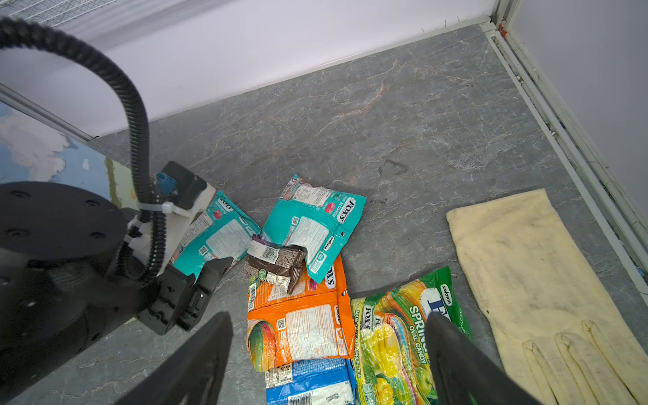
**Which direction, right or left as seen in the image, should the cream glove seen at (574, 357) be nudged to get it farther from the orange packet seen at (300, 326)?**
right

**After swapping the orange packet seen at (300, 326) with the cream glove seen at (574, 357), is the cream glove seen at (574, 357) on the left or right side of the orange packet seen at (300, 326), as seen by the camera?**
left

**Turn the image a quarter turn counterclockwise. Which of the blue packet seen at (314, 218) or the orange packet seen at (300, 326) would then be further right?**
the orange packet

